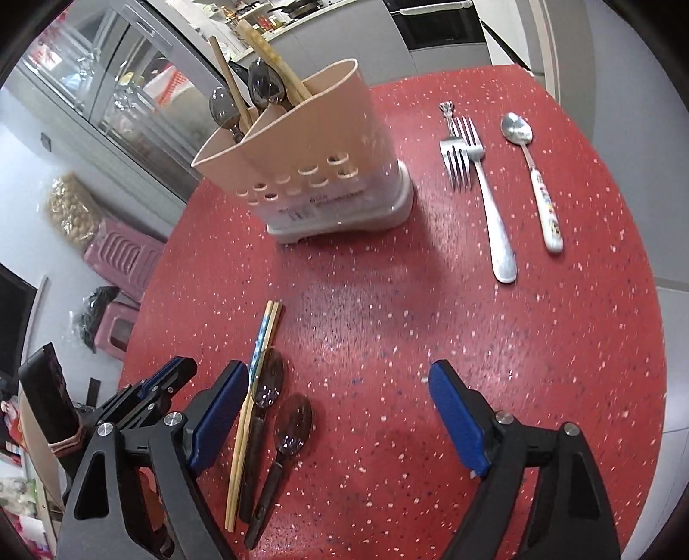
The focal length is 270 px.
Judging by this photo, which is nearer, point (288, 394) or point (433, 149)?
point (288, 394)

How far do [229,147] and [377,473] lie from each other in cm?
29.8

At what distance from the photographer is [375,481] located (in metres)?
0.141

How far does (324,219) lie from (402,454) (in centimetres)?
19.6

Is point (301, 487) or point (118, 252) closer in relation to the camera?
point (301, 487)

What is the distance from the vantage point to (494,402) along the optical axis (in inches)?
5.10

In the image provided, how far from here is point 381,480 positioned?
0.140 meters

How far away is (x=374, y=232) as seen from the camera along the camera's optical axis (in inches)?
9.00

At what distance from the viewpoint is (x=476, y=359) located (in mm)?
147

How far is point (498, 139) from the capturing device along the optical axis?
20.4 cm

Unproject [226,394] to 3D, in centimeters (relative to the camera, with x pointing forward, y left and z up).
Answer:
(8.9, 4.2, -3.8)

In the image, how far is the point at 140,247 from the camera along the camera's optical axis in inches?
45.60

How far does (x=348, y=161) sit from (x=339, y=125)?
3.0 cm

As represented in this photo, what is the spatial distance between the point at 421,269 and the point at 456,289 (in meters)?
0.031

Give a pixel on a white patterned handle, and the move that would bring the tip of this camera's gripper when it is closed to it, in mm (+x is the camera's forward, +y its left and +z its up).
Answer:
(536, 177), offset (29, -165, 134)

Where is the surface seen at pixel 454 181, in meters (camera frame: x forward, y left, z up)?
(0.210, -0.107, 0.103)

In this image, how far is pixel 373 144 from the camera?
157mm

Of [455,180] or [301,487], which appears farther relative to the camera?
[455,180]
